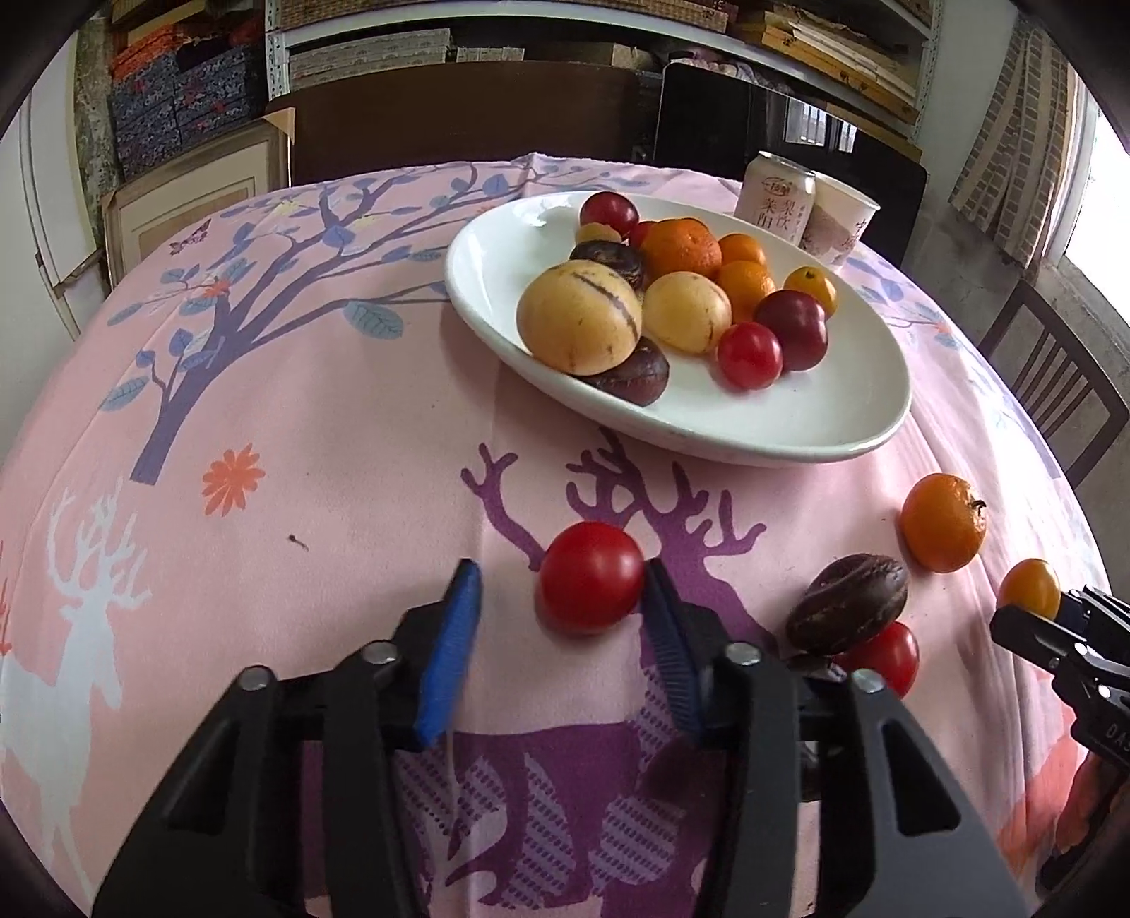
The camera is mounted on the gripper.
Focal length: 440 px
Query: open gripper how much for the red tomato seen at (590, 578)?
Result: 0.028 m
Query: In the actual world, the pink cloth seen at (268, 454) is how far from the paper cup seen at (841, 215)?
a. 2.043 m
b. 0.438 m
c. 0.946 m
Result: b
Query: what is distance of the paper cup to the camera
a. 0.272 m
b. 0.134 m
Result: a
